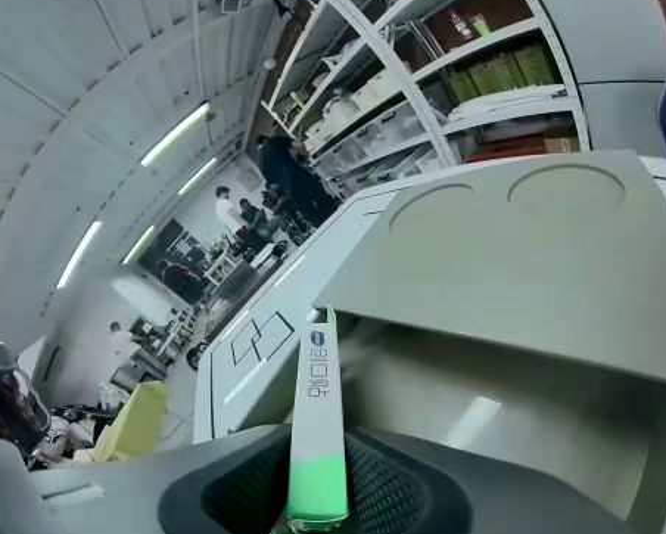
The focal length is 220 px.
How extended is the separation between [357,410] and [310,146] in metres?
3.160

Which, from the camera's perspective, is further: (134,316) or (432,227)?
(134,316)

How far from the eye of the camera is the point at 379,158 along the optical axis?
2441 mm

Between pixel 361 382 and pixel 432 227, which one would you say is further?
pixel 432 227

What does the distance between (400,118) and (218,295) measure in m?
1.898

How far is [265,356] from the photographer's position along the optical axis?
280 millimetres

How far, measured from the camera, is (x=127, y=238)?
420.5 cm

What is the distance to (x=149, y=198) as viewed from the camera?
4.021 m

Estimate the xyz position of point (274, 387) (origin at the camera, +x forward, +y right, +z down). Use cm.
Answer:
(16.2, -4.8, 9.9)

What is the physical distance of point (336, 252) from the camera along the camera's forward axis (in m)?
0.398

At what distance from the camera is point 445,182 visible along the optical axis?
0.221 meters

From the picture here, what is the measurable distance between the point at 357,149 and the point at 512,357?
8.545 feet

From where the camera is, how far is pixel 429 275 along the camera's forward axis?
137 mm

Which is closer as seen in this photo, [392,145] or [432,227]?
[432,227]

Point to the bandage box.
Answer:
[316, 416]

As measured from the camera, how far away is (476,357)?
4.66 inches

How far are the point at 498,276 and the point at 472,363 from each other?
0.055m

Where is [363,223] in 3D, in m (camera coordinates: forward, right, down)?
(0.425, 0.057, -0.083)
